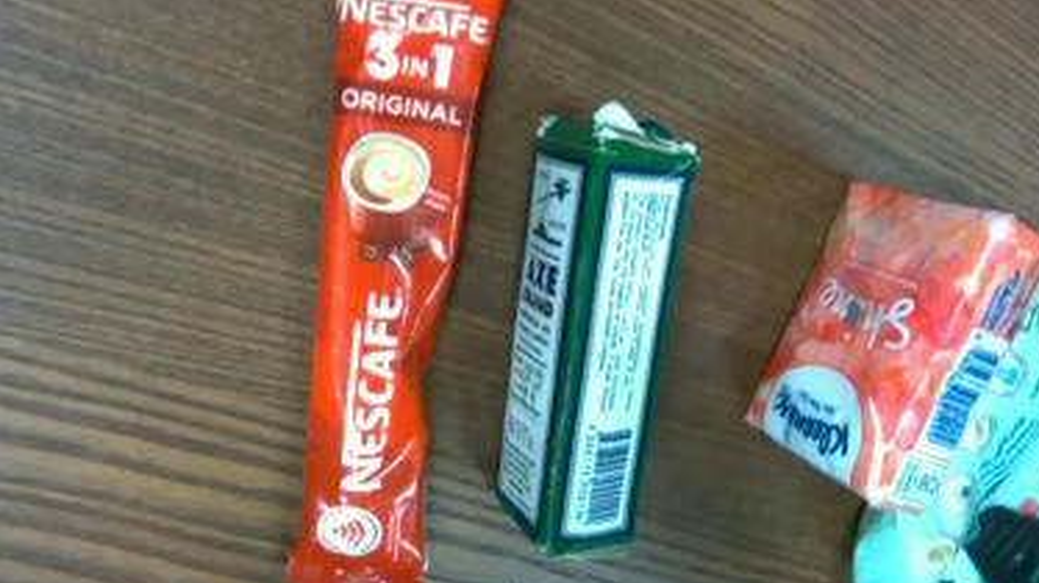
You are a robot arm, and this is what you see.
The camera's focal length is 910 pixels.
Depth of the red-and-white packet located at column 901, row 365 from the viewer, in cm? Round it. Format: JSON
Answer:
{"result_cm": 21}
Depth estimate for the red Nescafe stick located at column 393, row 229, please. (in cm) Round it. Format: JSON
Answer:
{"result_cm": 19}
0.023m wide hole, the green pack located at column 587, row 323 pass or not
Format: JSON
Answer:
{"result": false}
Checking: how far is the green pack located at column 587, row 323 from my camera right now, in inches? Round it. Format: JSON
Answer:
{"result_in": 8}
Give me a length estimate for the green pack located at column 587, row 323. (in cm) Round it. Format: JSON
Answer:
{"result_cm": 10}
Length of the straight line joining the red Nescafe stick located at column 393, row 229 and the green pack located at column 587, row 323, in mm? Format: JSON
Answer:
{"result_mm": 46}
